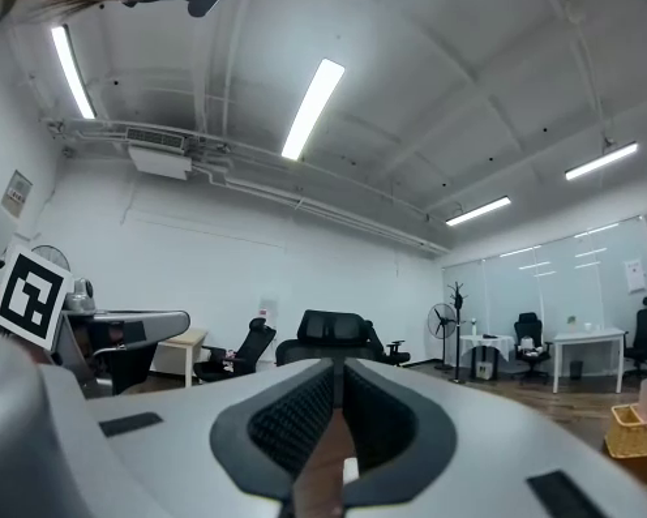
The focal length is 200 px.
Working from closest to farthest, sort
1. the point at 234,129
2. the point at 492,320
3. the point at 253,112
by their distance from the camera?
the point at 253,112, the point at 234,129, the point at 492,320

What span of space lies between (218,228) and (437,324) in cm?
455.0

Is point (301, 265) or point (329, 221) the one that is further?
point (329, 221)

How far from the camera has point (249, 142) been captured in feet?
9.32

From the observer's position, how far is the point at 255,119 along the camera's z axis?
7.924 feet

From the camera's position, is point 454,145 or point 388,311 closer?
point 454,145

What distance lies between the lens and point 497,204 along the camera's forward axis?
91.47 inches

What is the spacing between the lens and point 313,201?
9.408 ft

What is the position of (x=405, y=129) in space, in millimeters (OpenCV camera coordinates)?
(1167, -1913, 2445)

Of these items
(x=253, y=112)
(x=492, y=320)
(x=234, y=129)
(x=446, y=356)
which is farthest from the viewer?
(x=446, y=356)

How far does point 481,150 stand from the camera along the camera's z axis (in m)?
2.39

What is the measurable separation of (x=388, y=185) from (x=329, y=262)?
1958 millimetres

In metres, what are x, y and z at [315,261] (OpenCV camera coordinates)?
(-0.141, 0.043, 3.262)

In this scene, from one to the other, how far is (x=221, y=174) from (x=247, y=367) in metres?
2.45

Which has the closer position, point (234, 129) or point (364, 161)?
point (234, 129)

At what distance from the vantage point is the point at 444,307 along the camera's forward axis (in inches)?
148.32

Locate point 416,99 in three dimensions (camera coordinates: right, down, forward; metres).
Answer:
(1.156, -2.061, 1.955)

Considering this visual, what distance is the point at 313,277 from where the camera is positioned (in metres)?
3.19

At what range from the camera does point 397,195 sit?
3881 mm

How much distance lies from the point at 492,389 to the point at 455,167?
3671 mm

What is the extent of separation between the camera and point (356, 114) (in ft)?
7.61

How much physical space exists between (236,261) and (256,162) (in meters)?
1.47

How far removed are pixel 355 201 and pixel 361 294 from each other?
69.47 inches
